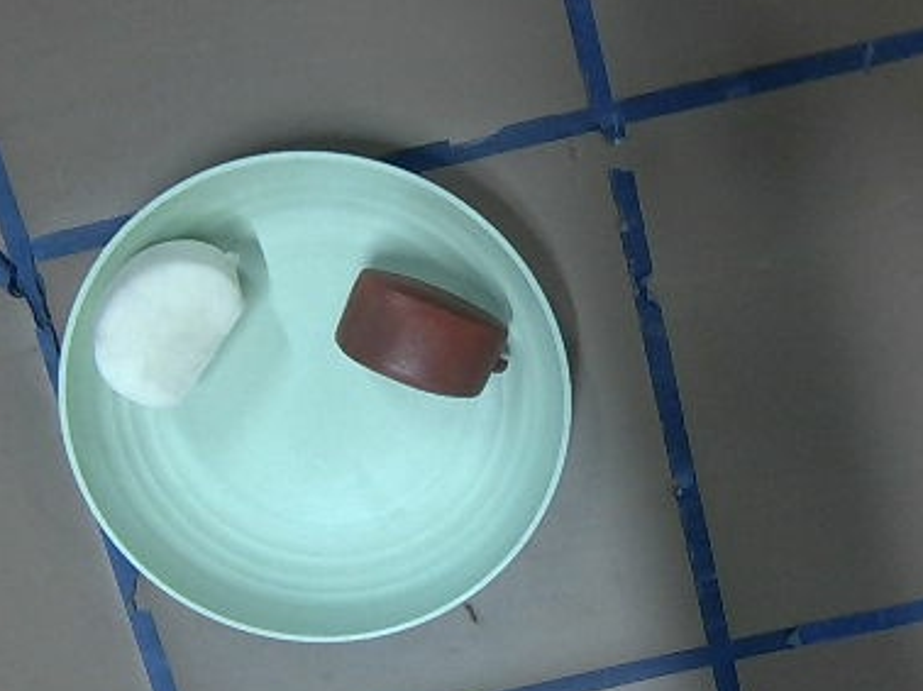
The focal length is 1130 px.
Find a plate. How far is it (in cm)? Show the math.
Location: (316, 499)
Opposite edges: (59, 395), (570, 395)
Span in pixels = 570 - 59 = 511 px
Real span: about 19.4 cm
Distance from the camera = focal length * real span / span in pixels = 1130 * 19.4 / 511 = 42.9 cm
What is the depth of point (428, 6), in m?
0.411
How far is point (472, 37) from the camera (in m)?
0.415
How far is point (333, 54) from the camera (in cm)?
41.5
